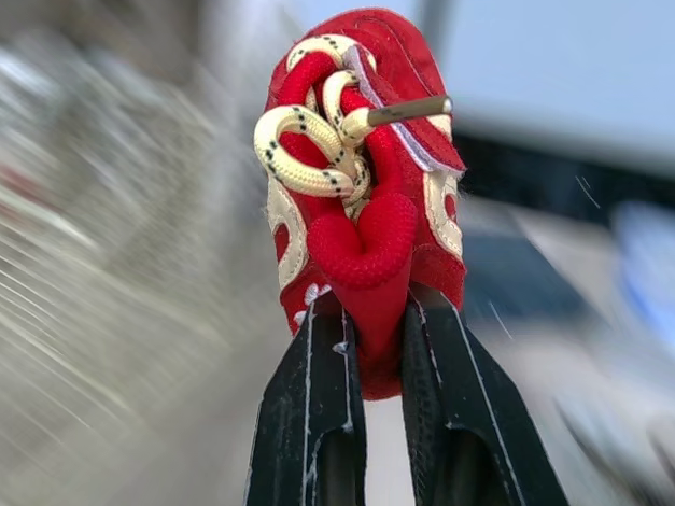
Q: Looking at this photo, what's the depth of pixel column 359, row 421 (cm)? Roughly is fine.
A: 6 cm
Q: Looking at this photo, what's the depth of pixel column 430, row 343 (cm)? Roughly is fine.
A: 7 cm
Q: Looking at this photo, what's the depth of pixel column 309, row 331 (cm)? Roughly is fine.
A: 7 cm
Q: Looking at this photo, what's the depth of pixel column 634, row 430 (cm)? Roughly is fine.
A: 27 cm
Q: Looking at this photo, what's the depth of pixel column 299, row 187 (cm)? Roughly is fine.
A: 7 cm
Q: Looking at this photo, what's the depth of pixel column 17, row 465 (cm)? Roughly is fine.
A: 23 cm
